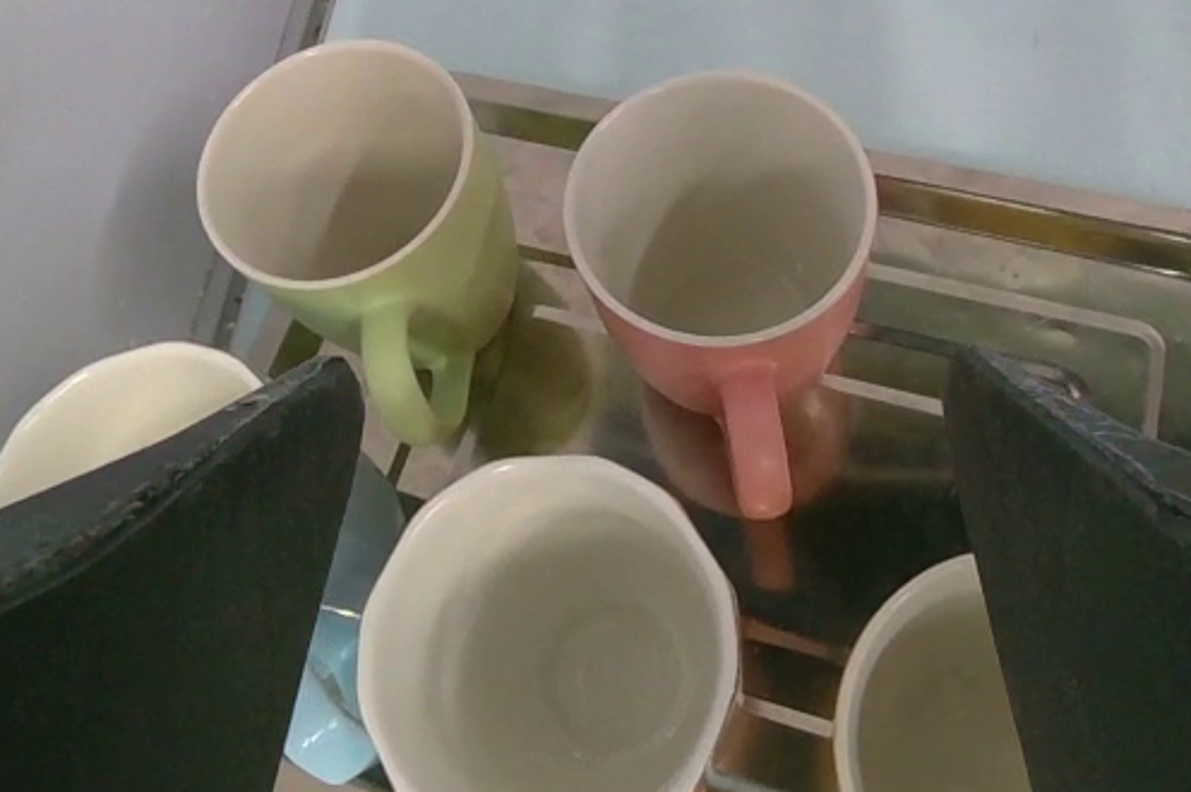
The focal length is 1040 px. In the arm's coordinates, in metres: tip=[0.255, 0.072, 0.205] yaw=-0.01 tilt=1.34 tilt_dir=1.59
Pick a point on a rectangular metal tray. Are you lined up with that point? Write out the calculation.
Rectangular metal tray: pixel (1112, 289)
Where the gripper would land if lowered vertically: (738, 591)
Error right in the picture ≈ 0.132 m
Error up in the picture ≈ 0.096 m
Picture right, in the arm's axes = (cos(yaw), sin(yaw)) = (cos(-0.01), sin(-0.01)) = (1.000, -0.010)
Picture up, in the arm's axes = (-sin(yaw), cos(yaw)) = (0.010, 1.000)
Move = error right × picture right + error up × picture up = 0.132 × (1.000, -0.010) + 0.096 × (0.010, 1.000) = (0.133, 0.095) m
Goal = tip + move = (0.255, 0.072) + (0.133, 0.095) = (0.388, 0.167) m
Length of the move = √(0.133² + 0.095²) = 0.163 m
Lined up (within 0.02 m)? 0.163 ≥ 0.02, so no
